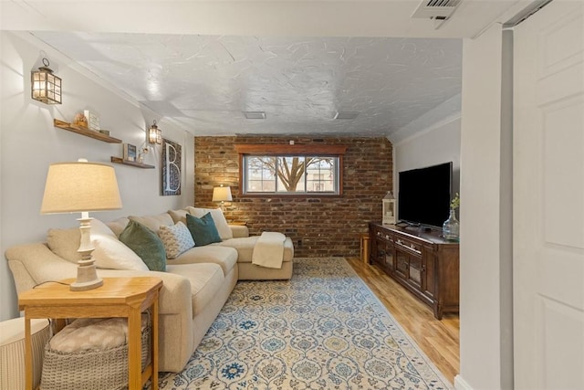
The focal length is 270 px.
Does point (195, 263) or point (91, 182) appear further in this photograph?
point (195, 263)

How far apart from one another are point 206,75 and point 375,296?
2.86 meters

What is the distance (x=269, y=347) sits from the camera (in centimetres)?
206

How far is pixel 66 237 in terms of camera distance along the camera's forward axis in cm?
186

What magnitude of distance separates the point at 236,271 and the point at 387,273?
2.09 metres

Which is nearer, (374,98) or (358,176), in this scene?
(374,98)

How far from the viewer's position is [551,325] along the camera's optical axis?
1.13 metres

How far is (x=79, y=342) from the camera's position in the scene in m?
1.38

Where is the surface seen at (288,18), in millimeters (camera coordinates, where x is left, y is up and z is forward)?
(15, 846, 1316)

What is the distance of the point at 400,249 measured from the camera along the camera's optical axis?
341 cm

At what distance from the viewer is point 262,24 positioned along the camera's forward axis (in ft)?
4.48

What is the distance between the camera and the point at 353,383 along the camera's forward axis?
1685mm

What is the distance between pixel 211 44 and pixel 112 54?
32.7 inches

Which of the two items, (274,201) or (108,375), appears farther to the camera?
(274,201)

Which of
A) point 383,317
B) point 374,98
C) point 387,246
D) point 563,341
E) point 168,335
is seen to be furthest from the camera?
point 387,246

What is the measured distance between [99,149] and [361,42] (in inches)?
97.6

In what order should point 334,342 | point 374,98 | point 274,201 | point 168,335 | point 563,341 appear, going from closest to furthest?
1. point 563,341
2. point 168,335
3. point 334,342
4. point 374,98
5. point 274,201

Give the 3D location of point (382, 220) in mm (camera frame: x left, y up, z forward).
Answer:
(-1558, -438, 4703)

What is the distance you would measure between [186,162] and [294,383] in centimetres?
401

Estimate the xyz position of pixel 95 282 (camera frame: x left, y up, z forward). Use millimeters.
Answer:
(1071, -477, 1492)

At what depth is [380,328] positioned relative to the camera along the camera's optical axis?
7.70 ft

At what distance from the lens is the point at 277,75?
8.20 ft

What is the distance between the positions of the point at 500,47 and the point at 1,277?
3.04 m
